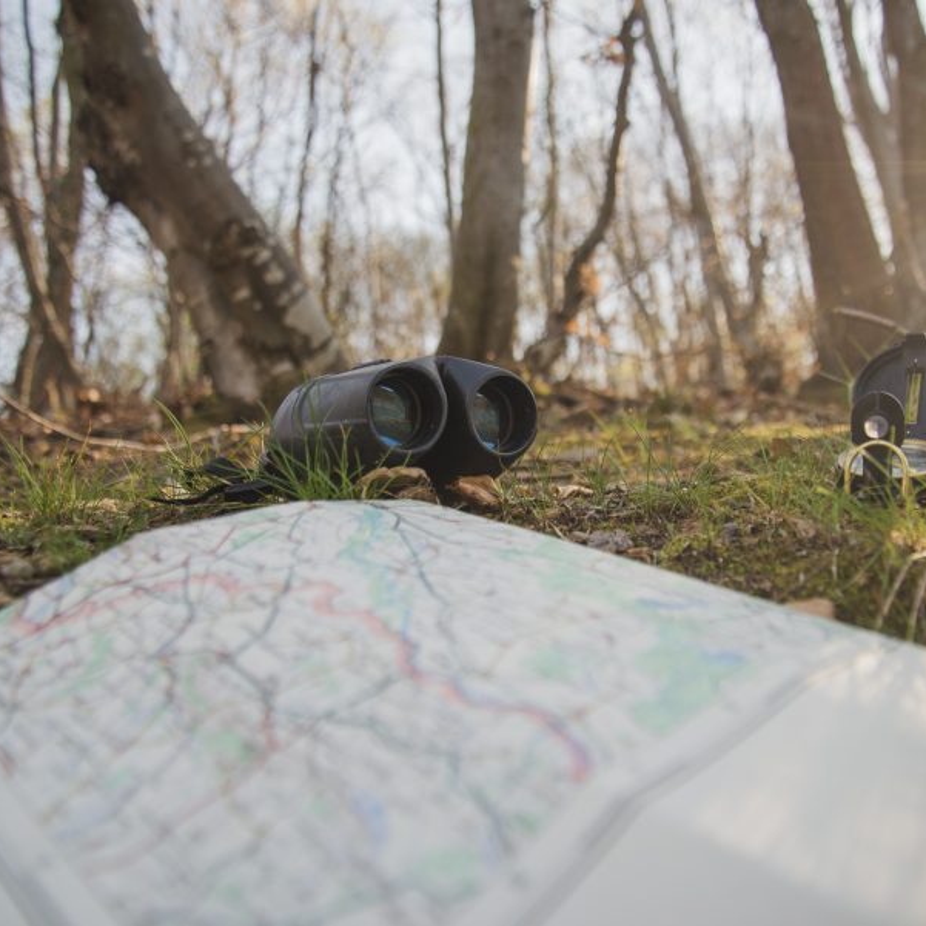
Input: what's the real distance the black binoculars at (410,418) to the map at (335,715)
(in m) Format: JSON
Output: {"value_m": 0.252}
Input: Compute the depth of the compass lid in camera coordinates. (in m) Format: JSON
Output: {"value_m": 0.524}
Input: Can you estimate how far the metal compass case at (905,419) is from the compass lid at (919,384) (m)? Format: JSON
Output: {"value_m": 0.074}
Input: For my depth test, please say which of the metal compass case and the map at (335,715) is the farther object. Format: JSON
Output: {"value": "metal compass case"}
